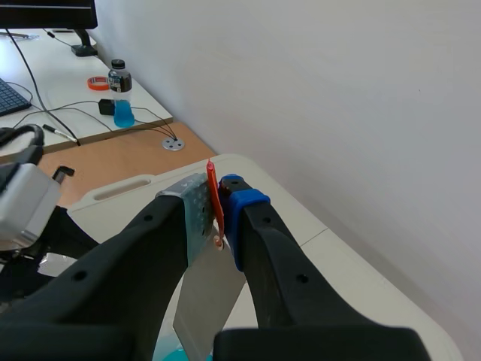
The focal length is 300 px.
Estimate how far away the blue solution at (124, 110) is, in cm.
103.3
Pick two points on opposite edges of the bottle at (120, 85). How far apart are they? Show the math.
Actual size ≈ 22.4 cm
Edges: (118, 60), (125, 126)
Size in the image = √((125 − 118)² + (126 − 60)²) = 66 px
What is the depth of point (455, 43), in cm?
42.2
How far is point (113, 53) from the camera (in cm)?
142.9
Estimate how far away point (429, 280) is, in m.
0.565
